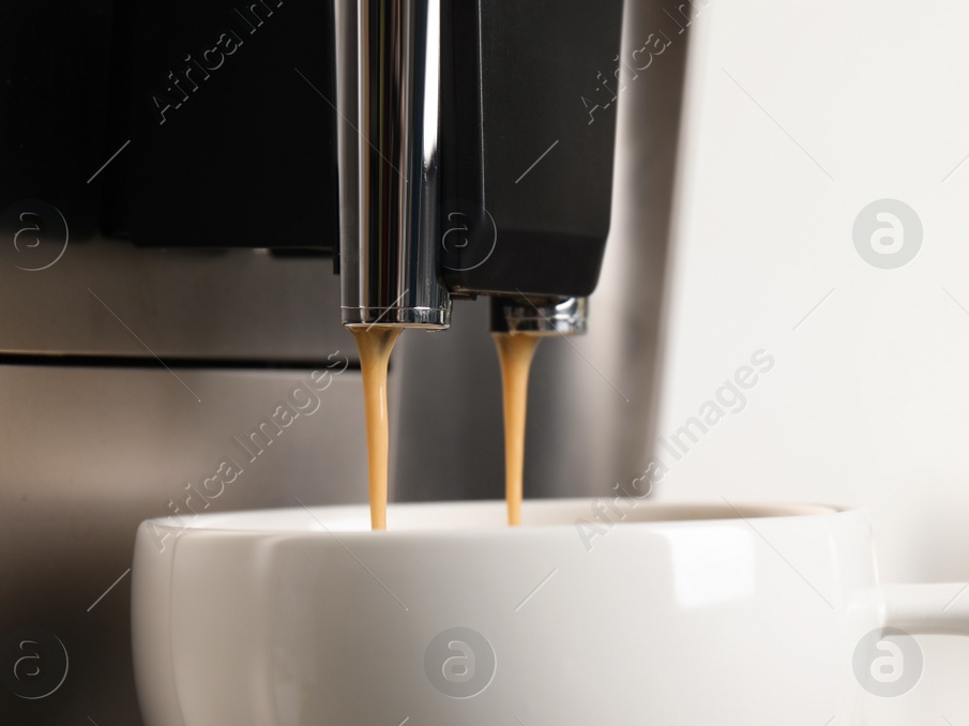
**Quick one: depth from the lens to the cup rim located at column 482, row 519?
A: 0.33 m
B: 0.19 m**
A: 0.33 m

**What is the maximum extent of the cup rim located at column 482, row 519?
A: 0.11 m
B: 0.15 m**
A: 0.11 m

